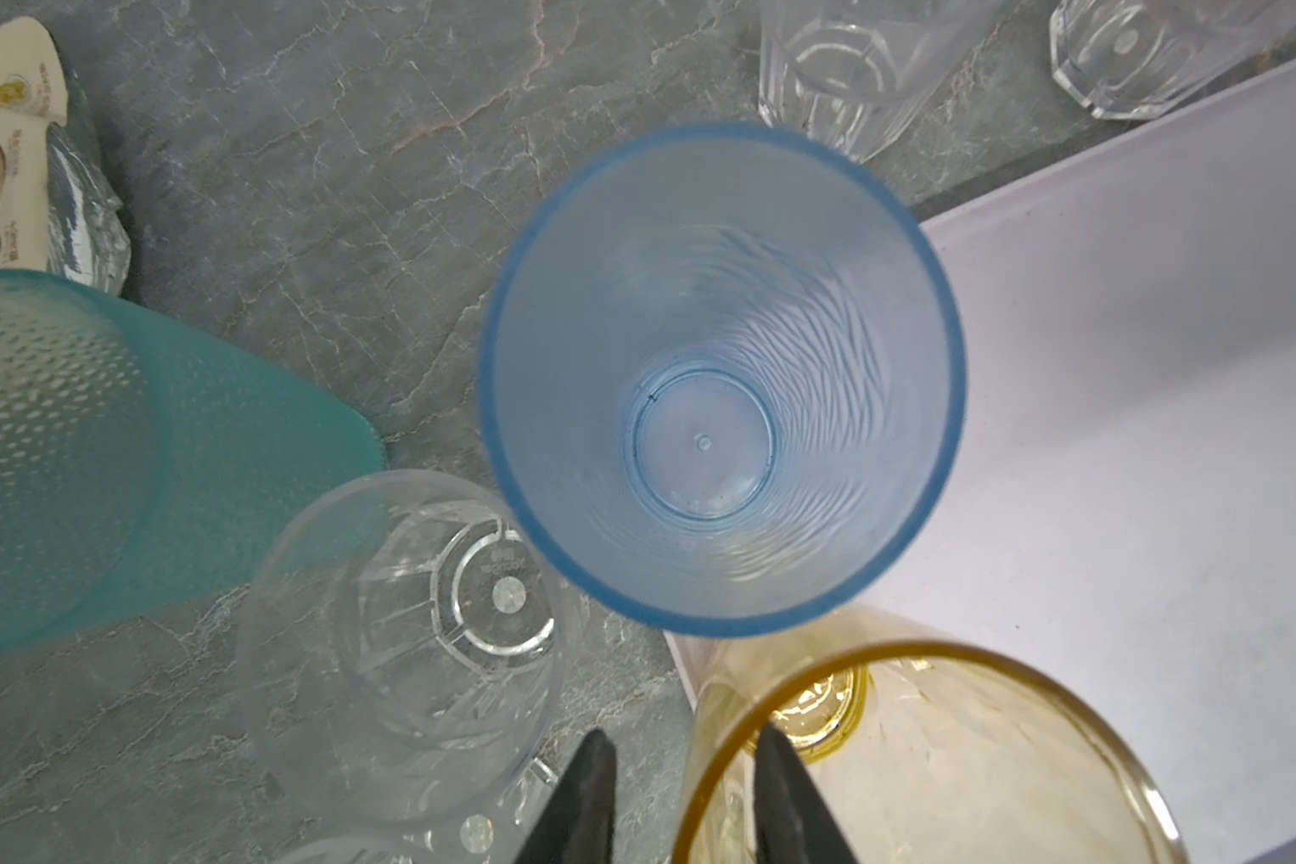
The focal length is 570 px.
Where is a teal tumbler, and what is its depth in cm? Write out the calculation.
Pixel: (101, 457)
Opposite edges: (130, 304), (130, 615)
Apparent size = 615 − 304 = 311 px
Physical size ≈ 7.0 cm
Depth = focal length × physical size ÷ apparent size = 570 × 7.0 ÷ 311 = 12.8 cm
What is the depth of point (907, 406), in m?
0.104
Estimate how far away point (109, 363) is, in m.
0.133
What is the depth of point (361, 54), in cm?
25.7
